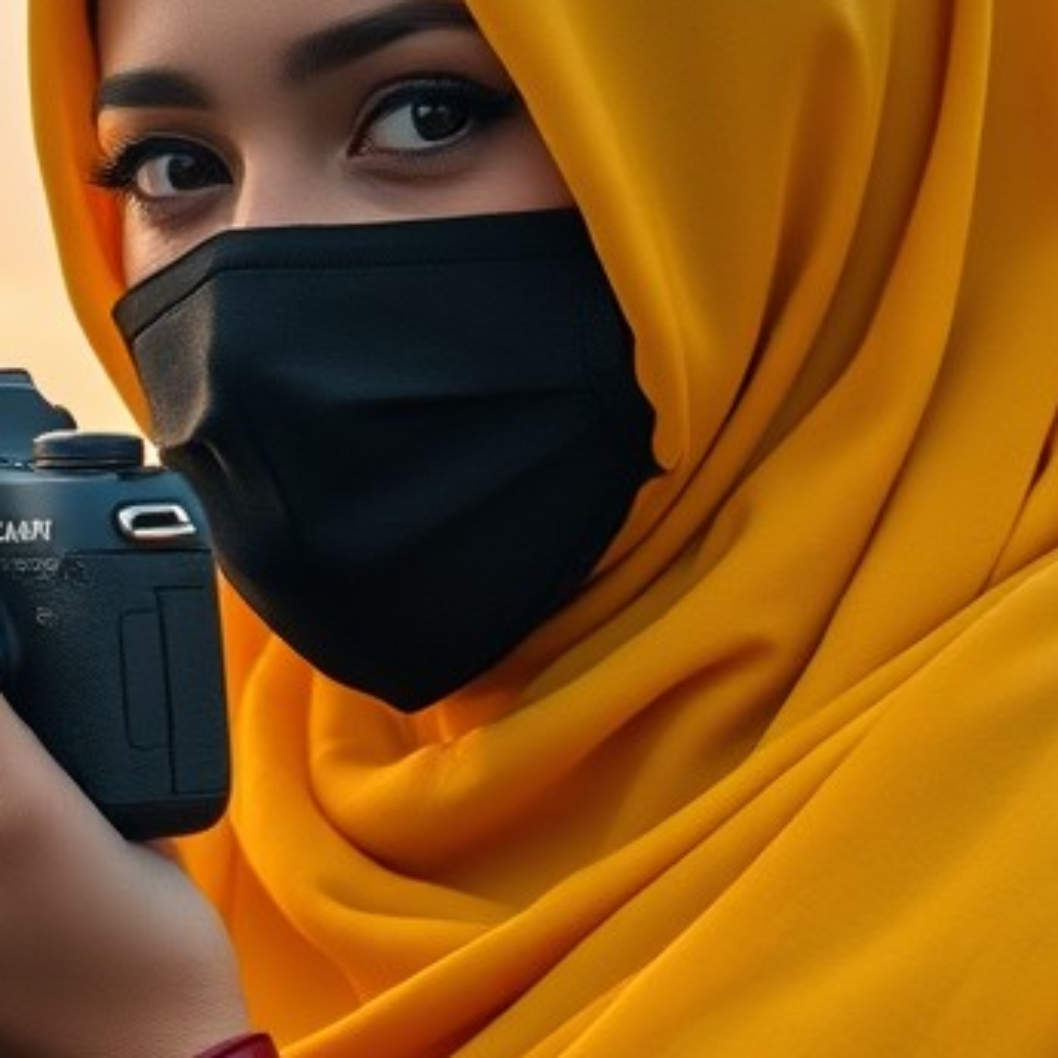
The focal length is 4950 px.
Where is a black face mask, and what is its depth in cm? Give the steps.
Position in the image: (400, 430)
Endpoints: (145, 280), (602, 553)
Size in pixels = √((602 − 145)² + (553 − 280)²) = 532 px
Physical size ≈ 12.9 cm
Distance from the camera = focal length × physical size ÷ size in pixels = 4950 × 12.9 ÷ 532 = 120.0 cm
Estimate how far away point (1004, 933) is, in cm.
104.6
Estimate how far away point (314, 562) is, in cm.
121.2
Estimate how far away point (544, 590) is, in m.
1.204
